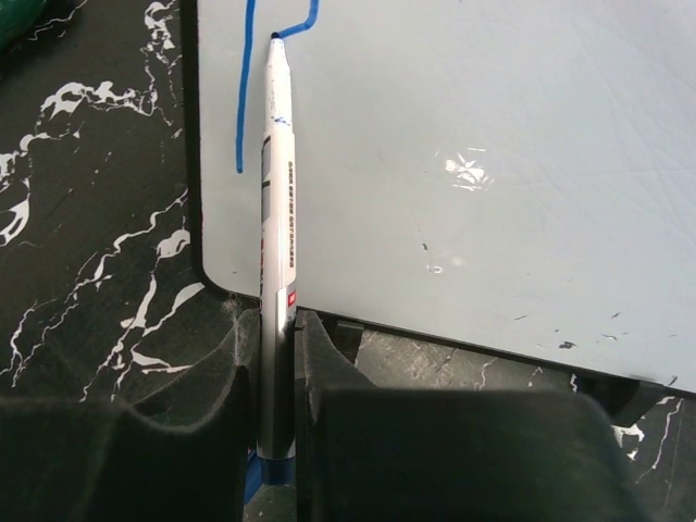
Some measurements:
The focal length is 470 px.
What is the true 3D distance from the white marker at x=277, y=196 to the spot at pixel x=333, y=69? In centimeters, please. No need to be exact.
4 centimetres.
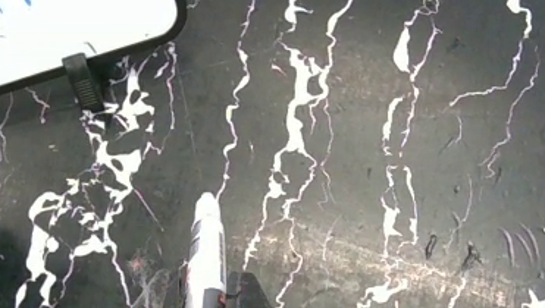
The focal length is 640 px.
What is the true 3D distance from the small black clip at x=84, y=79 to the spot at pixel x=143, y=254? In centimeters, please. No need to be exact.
10 centimetres.
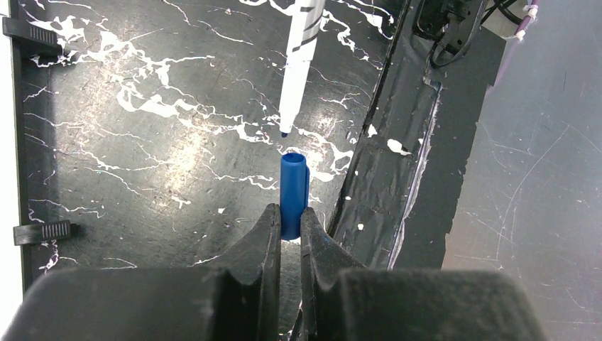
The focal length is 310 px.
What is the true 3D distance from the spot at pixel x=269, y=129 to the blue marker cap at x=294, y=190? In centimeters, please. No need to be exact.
16 centimetres.
